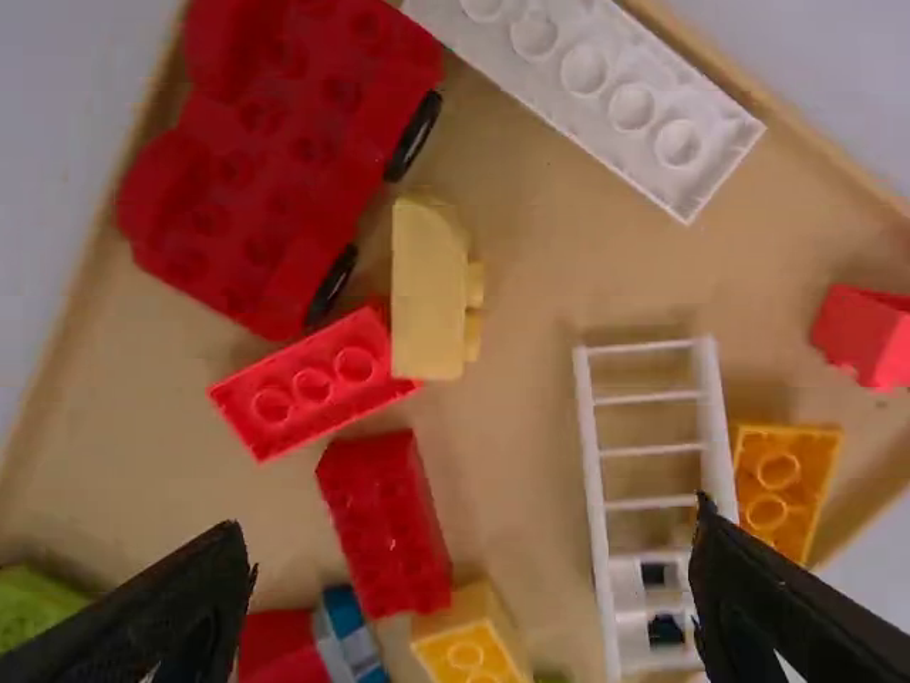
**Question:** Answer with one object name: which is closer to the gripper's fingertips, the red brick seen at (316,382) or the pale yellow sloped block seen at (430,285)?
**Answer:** The pale yellow sloped block

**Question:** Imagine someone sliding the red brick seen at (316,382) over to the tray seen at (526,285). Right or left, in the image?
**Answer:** Right

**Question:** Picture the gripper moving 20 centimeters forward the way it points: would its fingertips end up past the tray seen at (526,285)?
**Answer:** Yes

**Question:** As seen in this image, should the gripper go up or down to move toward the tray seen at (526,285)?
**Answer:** Up

